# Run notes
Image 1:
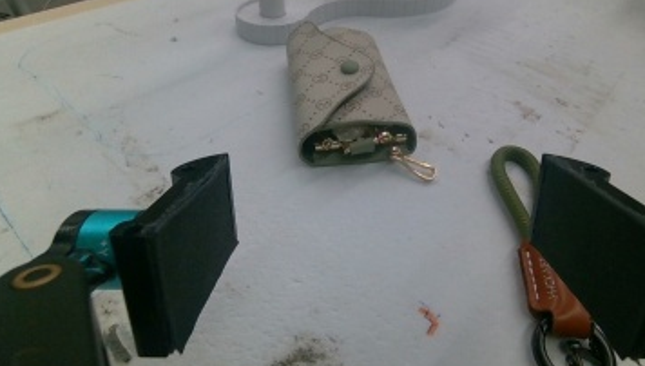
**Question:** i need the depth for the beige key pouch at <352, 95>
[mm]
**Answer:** 205 mm

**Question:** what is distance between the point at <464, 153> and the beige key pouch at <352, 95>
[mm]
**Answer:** 70 mm

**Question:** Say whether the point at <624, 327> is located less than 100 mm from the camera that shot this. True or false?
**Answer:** true

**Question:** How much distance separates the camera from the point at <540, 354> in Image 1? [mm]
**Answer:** 135 mm

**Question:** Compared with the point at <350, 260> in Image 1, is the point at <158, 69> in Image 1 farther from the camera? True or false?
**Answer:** true

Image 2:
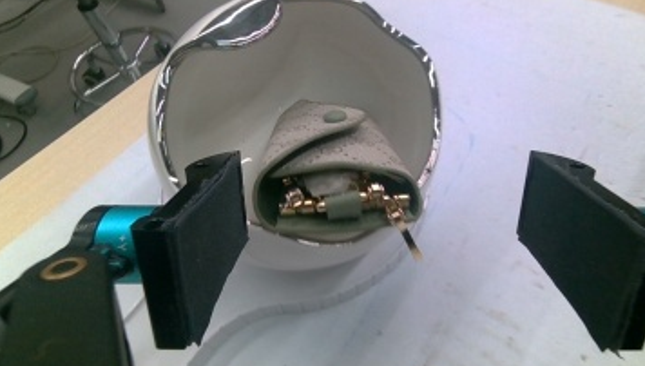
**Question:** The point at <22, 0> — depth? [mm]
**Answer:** 1552 mm

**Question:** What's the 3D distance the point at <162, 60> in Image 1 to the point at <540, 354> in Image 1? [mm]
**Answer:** 279 mm

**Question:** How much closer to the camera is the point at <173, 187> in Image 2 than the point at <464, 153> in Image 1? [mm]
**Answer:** 58 mm

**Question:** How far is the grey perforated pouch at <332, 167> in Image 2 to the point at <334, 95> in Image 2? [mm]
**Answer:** 93 mm

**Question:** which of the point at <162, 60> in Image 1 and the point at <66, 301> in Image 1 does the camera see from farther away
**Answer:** the point at <162, 60> in Image 1

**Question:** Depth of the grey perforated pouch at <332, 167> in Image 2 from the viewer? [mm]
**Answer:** 141 mm

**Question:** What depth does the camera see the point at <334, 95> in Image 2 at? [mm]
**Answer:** 222 mm

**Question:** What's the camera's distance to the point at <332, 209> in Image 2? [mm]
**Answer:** 140 mm

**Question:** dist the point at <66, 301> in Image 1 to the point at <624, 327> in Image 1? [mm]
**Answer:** 94 mm

